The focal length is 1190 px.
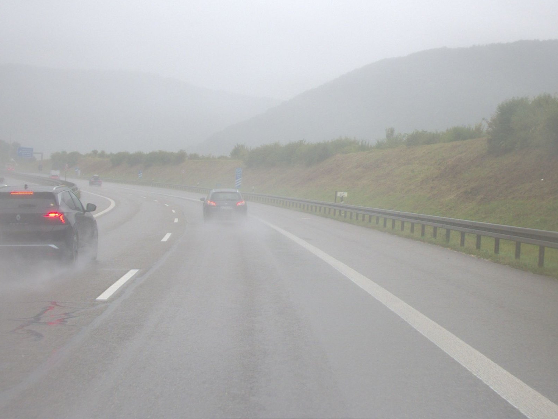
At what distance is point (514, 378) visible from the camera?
973cm

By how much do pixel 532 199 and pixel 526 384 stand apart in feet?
116

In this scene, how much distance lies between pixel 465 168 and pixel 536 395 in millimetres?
57987

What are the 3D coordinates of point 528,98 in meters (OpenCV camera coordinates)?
(12.81, -5.61, 61.15)

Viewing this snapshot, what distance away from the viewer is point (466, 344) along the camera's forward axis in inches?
469

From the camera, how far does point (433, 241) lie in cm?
3451

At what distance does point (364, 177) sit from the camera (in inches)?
2418

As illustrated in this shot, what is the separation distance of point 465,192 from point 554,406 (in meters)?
48.6

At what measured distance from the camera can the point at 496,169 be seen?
5871 cm

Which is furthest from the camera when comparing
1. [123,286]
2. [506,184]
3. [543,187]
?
[506,184]

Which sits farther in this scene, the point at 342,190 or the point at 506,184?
the point at 342,190

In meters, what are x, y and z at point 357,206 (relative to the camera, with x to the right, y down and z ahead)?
(4.05, -0.15, 61.37)

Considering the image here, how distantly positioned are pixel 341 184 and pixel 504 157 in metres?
8.48

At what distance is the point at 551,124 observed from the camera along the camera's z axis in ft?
166

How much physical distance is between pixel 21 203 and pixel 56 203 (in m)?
0.57

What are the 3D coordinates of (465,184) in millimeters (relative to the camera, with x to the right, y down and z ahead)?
(9231, -1229, 59193)

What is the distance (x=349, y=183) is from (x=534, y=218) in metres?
21.8

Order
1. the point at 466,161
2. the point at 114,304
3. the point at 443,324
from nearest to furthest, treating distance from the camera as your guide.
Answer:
1. the point at 443,324
2. the point at 114,304
3. the point at 466,161

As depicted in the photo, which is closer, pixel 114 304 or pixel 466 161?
pixel 114 304

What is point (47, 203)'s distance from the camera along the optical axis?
20.2 meters

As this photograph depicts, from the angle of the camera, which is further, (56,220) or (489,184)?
(489,184)

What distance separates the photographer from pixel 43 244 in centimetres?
2010

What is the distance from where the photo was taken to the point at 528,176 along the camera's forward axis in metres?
50.9
